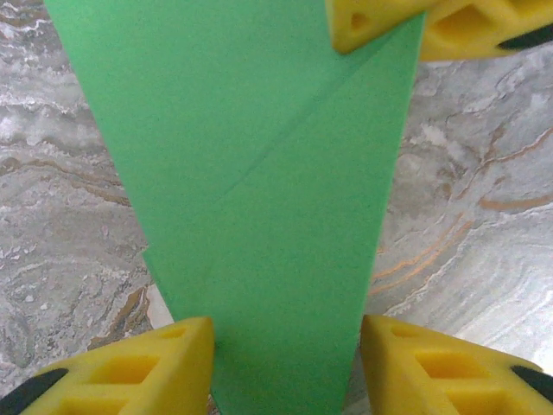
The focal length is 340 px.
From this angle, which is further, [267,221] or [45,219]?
[45,219]

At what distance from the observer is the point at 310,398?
90mm

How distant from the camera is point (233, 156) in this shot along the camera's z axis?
103 mm

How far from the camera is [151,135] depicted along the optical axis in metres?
0.116

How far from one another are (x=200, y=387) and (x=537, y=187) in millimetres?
115

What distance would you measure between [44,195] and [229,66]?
0.088 m

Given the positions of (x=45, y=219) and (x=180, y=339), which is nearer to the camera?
(x=180, y=339)

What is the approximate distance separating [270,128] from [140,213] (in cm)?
5.6

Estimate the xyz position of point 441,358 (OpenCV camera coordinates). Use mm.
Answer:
(33, 31, 70)

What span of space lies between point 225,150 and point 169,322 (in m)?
0.059

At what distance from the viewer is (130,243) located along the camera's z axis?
120 mm

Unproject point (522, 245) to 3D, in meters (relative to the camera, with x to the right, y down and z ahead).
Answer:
(0.074, 0.011, 0.103)

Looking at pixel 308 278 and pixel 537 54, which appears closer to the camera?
pixel 308 278

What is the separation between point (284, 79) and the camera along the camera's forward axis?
97mm

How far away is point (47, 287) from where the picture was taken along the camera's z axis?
120mm

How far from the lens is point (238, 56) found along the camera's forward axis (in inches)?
4.10

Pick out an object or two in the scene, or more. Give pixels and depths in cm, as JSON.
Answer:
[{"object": "green paper", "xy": [259, 216], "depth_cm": 9.5}]

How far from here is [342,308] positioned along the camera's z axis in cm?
8.5
